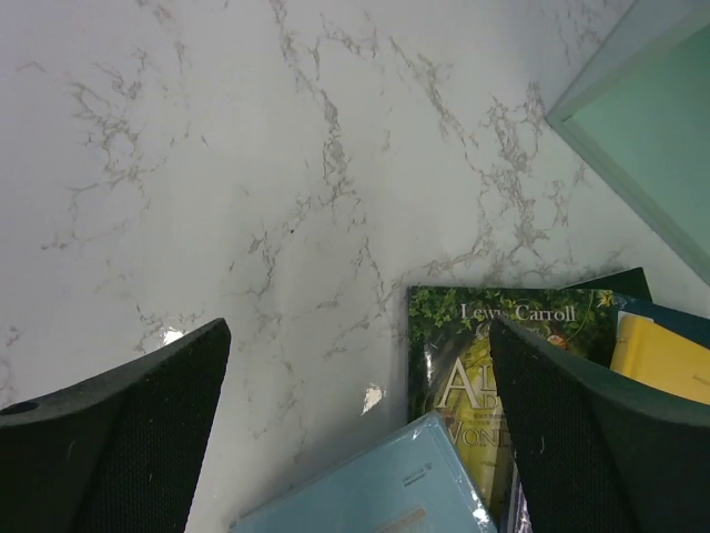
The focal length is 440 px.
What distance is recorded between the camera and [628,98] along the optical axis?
402 mm

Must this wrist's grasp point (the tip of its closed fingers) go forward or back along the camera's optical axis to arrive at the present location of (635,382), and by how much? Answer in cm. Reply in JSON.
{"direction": "back", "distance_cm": 6.3}

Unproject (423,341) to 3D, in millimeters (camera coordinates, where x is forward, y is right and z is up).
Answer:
(311, 44, -52)

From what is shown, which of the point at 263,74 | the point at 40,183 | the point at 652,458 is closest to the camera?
the point at 652,458

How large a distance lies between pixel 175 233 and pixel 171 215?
13 millimetres

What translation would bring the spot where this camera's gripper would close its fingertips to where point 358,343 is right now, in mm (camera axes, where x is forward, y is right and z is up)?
(165, 0, -35)

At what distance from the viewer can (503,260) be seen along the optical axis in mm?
358

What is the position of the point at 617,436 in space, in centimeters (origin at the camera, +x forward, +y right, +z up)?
(7.2, 4.3, -2.8)

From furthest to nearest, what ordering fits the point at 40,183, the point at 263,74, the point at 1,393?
the point at 263,74, the point at 40,183, the point at 1,393

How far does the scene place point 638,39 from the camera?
32.4 centimetres

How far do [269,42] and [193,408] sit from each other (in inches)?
11.95

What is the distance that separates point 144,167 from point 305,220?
115mm

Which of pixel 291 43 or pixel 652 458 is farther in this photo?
pixel 291 43

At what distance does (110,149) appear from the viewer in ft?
0.948

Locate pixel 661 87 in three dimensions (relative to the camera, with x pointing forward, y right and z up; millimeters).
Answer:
(418, 292, 177)

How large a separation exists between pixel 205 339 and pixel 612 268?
37.9 cm

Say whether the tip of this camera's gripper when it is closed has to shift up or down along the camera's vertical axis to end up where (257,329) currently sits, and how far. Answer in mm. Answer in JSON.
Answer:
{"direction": "down", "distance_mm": 23}

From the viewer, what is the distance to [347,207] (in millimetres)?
329

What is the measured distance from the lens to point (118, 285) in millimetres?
277

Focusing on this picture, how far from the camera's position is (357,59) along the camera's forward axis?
0.351m

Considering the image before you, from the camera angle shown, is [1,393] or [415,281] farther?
[415,281]

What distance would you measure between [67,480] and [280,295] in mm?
237

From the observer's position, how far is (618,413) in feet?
0.236

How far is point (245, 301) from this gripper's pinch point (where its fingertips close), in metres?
0.168

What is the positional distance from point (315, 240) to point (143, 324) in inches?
5.01

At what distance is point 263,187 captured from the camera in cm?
31.3

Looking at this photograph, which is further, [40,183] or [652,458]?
[40,183]
